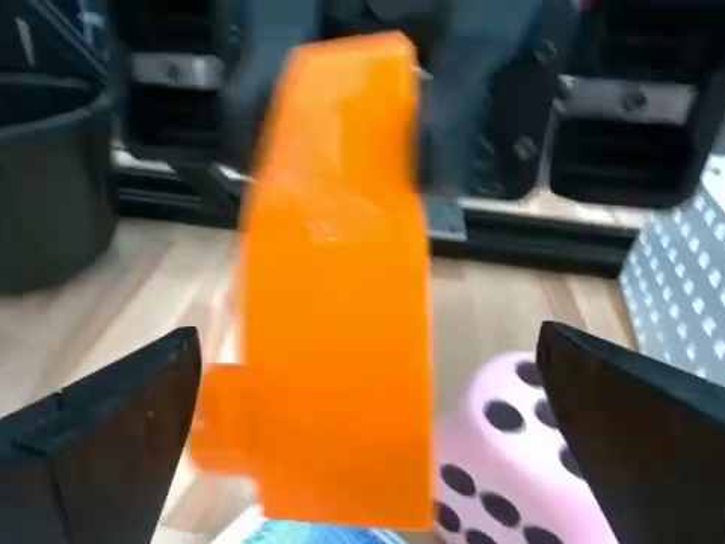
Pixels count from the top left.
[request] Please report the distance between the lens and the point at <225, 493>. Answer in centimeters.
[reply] ~25.0 centimetres
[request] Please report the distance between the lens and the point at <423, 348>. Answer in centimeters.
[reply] ~9.0 centimetres
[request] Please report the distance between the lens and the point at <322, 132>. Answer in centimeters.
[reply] ~8.6 centimetres
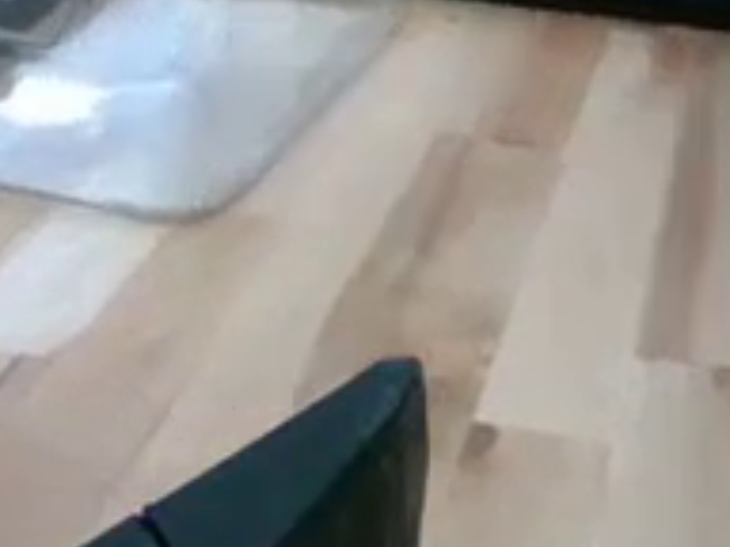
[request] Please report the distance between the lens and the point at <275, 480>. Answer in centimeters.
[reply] ~8.4 centimetres
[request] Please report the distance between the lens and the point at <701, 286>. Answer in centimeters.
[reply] ~42.8 centimetres
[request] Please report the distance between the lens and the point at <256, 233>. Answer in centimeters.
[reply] ~46.7 centimetres
